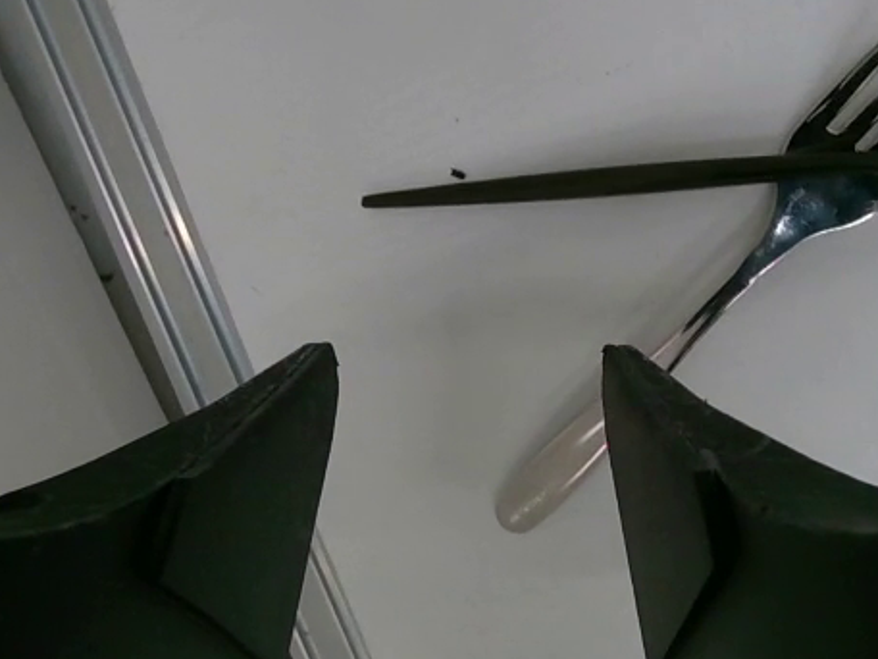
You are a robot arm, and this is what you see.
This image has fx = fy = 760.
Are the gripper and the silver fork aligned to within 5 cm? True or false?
false
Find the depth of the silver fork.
16.8 cm
